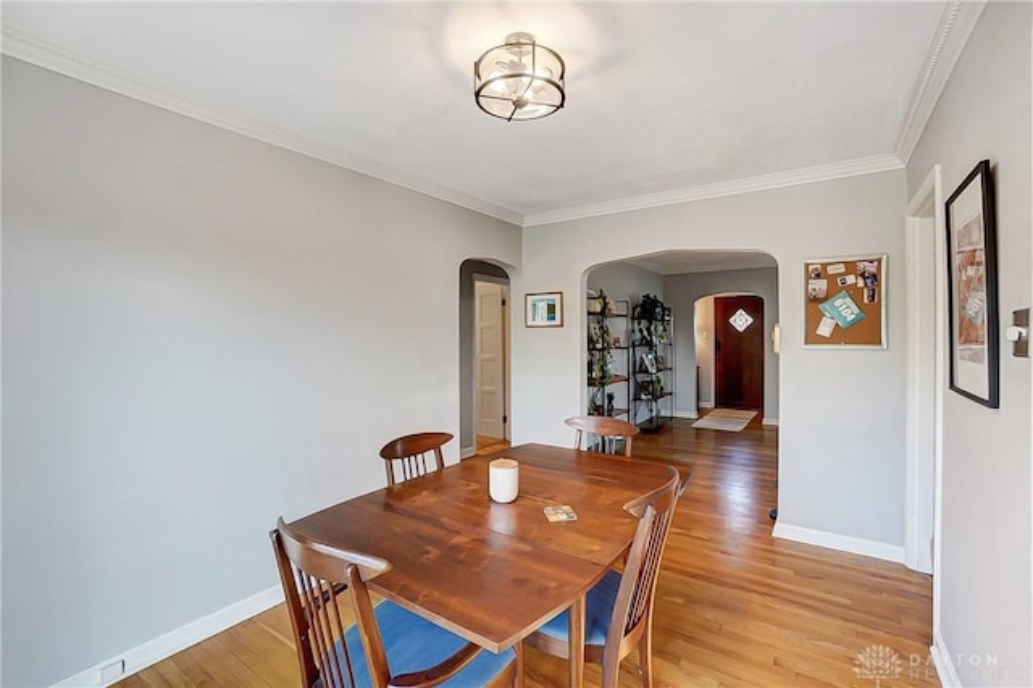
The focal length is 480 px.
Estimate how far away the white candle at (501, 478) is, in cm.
179.9
